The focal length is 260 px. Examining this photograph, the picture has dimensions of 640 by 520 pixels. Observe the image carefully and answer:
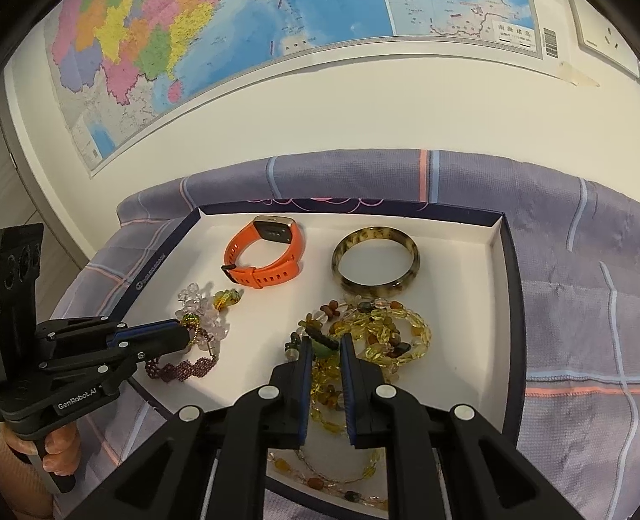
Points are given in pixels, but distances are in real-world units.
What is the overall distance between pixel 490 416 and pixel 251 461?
11.2cm

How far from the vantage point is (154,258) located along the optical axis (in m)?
0.223

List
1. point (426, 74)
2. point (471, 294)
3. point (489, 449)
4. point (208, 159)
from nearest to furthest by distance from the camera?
point (489, 449), point (471, 294), point (426, 74), point (208, 159)

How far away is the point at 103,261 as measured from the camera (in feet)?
1.092

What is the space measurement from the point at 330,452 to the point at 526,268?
0.574 feet

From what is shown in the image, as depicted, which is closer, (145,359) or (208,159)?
(145,359)

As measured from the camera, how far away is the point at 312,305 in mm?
167

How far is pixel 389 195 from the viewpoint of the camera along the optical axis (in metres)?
0.235

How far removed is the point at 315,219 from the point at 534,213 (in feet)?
0.681

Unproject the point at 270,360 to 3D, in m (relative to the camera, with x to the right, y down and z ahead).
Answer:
(-0.031, 0.061, 0.146)

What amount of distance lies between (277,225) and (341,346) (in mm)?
125

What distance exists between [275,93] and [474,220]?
0.736 ft

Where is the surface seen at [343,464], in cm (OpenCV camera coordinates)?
(1.1, 9.7, 9.4)

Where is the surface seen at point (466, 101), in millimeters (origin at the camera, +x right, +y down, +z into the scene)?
(126, -142, 166)

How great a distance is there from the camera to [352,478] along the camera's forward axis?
88 mm

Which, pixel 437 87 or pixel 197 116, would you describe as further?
pixel 197 116

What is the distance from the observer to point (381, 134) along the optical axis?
22.3 cm

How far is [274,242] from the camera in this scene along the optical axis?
224mm

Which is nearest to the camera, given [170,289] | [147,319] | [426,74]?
[426,74]

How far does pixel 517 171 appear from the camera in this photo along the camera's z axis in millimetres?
171

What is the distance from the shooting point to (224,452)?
0.048 meters

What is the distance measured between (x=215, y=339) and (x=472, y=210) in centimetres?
20.1
